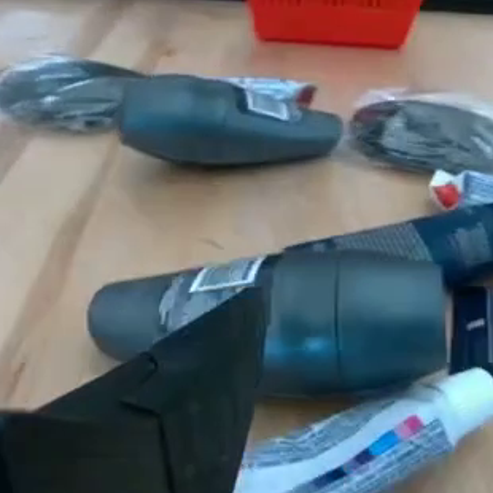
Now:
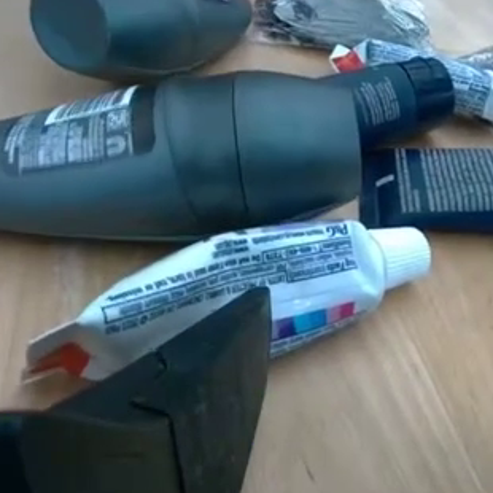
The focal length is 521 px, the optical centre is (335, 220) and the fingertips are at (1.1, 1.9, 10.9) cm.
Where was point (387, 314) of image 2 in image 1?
[463, 462]
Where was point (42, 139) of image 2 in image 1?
[186, 305]
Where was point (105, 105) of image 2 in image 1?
[236, 279]
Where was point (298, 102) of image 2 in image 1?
[393, 284]
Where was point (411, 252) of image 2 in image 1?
[484, 398]
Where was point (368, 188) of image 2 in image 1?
[458, 333]
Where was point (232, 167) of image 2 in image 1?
[331, 340]
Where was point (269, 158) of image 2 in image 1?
[364, 334]
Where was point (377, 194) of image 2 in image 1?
[467, 340]
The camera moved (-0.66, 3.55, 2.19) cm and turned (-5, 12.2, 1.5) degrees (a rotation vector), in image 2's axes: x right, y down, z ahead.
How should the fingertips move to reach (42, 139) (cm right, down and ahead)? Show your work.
Match in image 1: (186, 305)
Lens distortion: small
With the camera's turn undone = (186, 305) rotated by (5, -12.2, -1.5) degrees = (61, 270)
Shift in y = 270 - 139 = 131 px
Pixels from centre = 270 - 220 = 50 px
Depth = (focal length * move down - pixels from centre * move ahead) / shift = (521 * 3.55 - 50 * 2.19) / 131 = (1849.55 - 109.5) / 131 = 1740.05 / 131 = 13.3 cm
Right of the camera = (x - centre x) * depth / focal length = (42 - 335) * 13.3 / 521 = -7.5 cm
Down from the camera = (y - centre y) * depth / focal length = (139 - 220) * 13.3 / 521 = -2.1 cm
Offset = (right, down, depth) - fingertips = (-7.5, -2.1, 13.3) - (1.1, 1.9, 10.9) = (-8.6, -4.0, 2.4) cm
Would the fingertips close on that exact spot? no
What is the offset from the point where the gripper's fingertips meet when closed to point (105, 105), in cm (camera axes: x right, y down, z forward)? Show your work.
Match in image 1: (236, 279)
Lens distortion: small
With the camera's turn undone = (236, 279) rotated by (5, -12.2, -1.5) degrees = (116, 240)
Shift in y = 240 - 105 = 135 px
Pixels from centre = 240 - 220 = 20 px
Depth = (focal length * move down - pixels from centre * move ahead) / shift = (521 * 3.55 - 20 * 2.19) / 135 = (1849.55 - 43.8) / 135 = 1805.75 / 135 = 13.4 cm
Right of the camera = (x - centre x) * depth / focal length = (105 - 335) * 13.4 / 521 = -5.9 cm
Down from the camera = (y - centre y) * depth / focal length = (105 - 220) * 13.4 / 521 = -3.0 cm
Offset = (right, down, depth) - fingertips = (-5.9, -3.0, 13.4) - (1.1, 1.9, 10.9) = (-7.0, -4.9, 2.5) cm
Would the fingertips close on that exact spot? no
